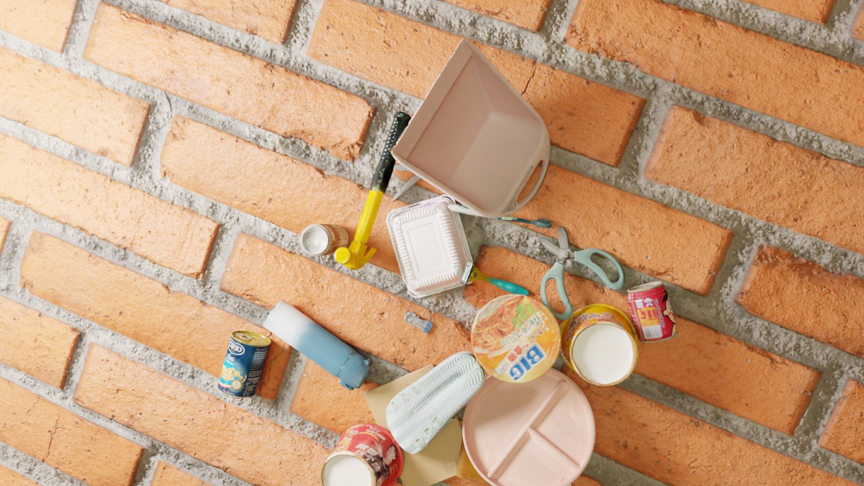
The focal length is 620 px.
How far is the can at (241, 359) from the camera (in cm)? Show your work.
Edge pixels: (253, 332), (234, 396)
Real span across the line of sight ≈ 12.8 cm
Span in the image = sqrt((253 - 234)^2 + (396 - 332)^2) = 67 px
Distance from the camera = focal length * real span / span in the image = 620 * 12.8 / 67 = 118.4 cm
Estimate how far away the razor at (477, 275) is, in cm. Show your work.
Edge pixels: (466, 264), (528, 294)
Real span across the line of sight ≈ 12.6 cm
Span in the image = sqrt((528 - 466)^2 + (294 - 264)^2) = 69 px
Distance from the camera = focal length * real span / span in the image = 620 * 12.6 / 69 = 113.2 cm
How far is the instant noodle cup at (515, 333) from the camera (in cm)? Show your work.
Edge pixels: (470, 338), (560, 338)
Real span across the line of sight ≈ 15.8 cm
Span in the image = 560 - 470 = 90 px
Distance from the camera = focal length * real span / span in the image = 620 * 15.8 / 90 = 108.8 cm
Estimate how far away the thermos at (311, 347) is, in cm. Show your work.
Edge pixels: (269, 312), (365, 378)
Real span across the line of sight ≈ 22.2 cm
Span in the image = sqrt((365 - 269)^2 + (378 - 312)^2) = 116 px
Distance from the camera = focal length * real span / span in the image = 620 * 22.2 / 116 = 118.7 cm
